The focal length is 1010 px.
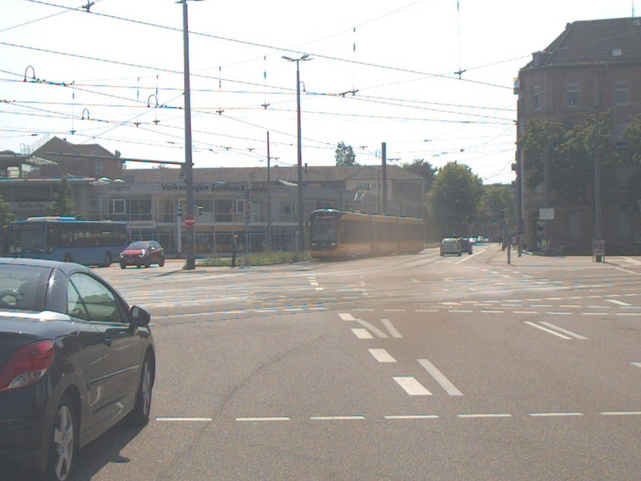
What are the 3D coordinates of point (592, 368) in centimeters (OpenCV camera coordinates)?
(347, 156, 1314)

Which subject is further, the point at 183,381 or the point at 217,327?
the point at 217,327

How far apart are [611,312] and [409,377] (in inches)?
433

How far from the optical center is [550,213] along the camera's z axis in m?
74.3

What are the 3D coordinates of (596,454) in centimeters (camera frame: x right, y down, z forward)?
(207, 153, 774)

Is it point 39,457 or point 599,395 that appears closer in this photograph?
point 39,457

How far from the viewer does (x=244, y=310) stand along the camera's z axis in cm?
2148

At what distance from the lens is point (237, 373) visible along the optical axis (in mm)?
12227

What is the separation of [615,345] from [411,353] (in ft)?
11.6

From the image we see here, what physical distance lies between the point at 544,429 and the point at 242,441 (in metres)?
2.67

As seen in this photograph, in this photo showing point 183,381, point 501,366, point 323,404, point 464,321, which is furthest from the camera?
point 464,321

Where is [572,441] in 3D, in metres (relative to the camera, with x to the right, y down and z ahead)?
(2.04, 1.54, 8.30)

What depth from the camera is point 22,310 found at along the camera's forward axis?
222 inches

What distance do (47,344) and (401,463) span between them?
2.84 meters

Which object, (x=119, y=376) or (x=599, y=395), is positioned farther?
(x=599, y=395)

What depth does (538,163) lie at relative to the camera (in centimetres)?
8044

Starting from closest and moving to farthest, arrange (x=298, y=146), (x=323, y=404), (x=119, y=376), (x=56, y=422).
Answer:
1. (x=56, y=422)
2. (x=119, y=376)
3. (x=323, y=404)
4. (x=298, y=146)

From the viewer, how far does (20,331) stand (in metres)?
5.58

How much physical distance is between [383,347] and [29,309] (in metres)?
9.94

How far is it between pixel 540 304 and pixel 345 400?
14.1 m

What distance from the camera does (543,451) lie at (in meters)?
7.86

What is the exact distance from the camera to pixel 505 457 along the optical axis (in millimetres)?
7528

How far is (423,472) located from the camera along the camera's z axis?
687cm
